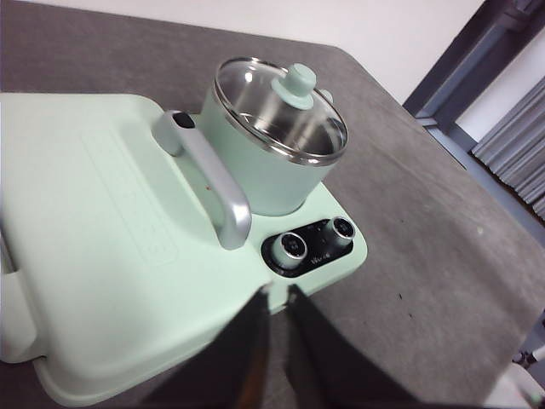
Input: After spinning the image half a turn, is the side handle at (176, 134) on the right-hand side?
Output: yes
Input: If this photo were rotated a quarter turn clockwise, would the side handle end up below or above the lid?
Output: above
